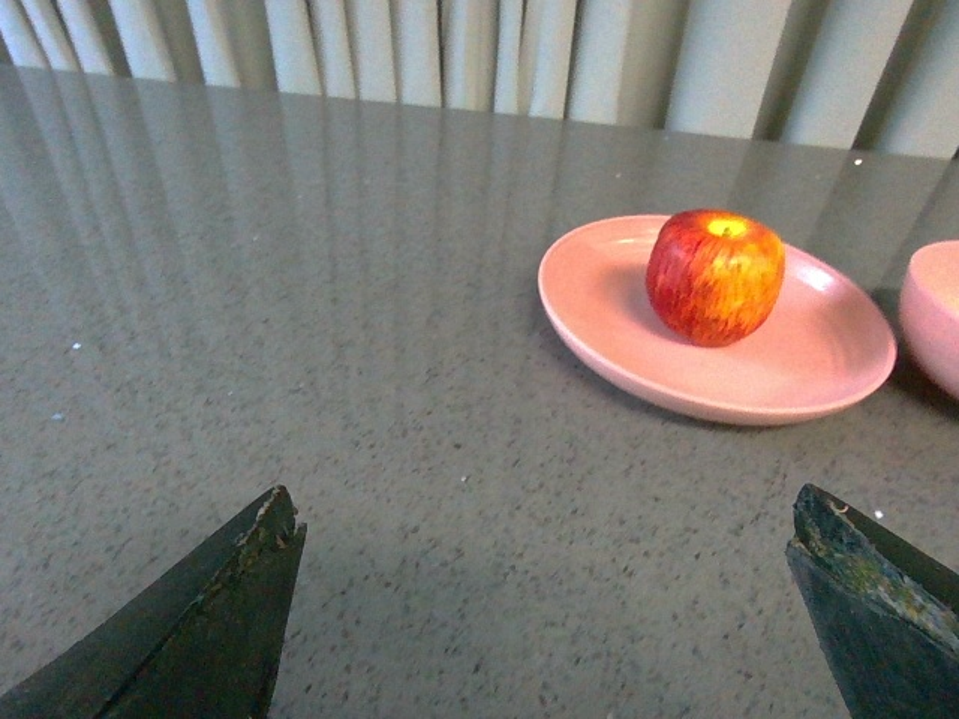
From the camera's view, to which side is the apple displaced from the gripper, right or left? Return JSON.
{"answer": "right"}
To nudge the apple with the gripper, which way should the gripper head, right or left, from the camera's view? Return JSON.
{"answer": "right"}
If the plate near (x=820, y=355) were pushed to the right in the image, would it end up nearer the photo's centre? Return JSON.
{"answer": "no"}
